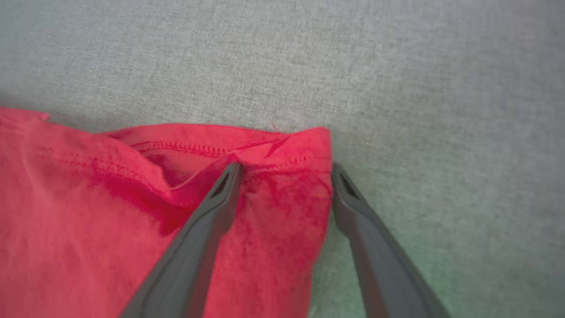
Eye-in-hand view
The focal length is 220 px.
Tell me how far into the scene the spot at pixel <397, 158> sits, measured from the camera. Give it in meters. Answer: It's 0.093 meters away.
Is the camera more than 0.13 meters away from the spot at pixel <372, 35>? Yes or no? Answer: No
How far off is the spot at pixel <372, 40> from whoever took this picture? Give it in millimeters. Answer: Approximately 101 millimeters.
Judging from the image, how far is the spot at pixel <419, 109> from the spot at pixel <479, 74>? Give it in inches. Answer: Roughly 1.2 inches.
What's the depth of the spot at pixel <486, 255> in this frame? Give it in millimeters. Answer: 83 millimeters or so.
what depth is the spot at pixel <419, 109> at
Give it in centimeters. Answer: 9.4 centimeters.
